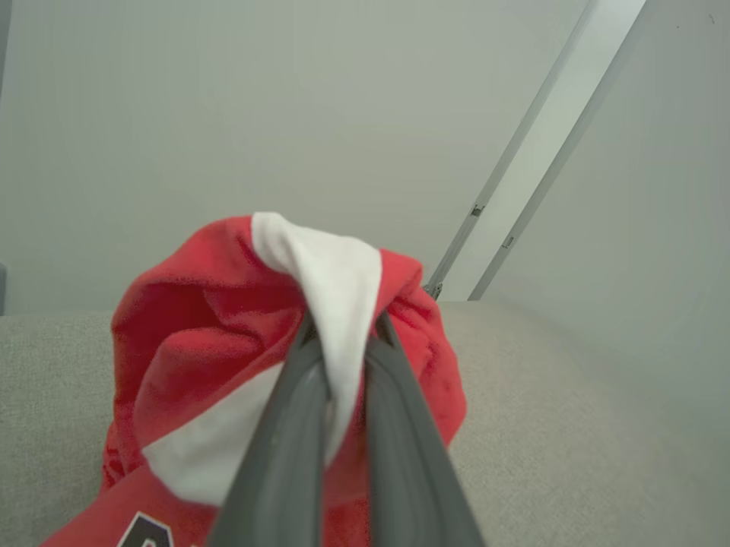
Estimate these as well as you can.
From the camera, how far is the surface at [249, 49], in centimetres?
Maybe 49.9 centimetres.
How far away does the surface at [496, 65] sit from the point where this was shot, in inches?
I'd say 33.0 inches.
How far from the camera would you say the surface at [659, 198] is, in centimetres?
77.3 centimetres or so.
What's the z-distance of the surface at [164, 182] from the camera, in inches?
The camera is 20.8 inches from the surface at [164, 182].
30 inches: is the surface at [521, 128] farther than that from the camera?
Yes.
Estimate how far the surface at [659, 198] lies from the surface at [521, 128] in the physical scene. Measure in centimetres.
~38.9 centimetres
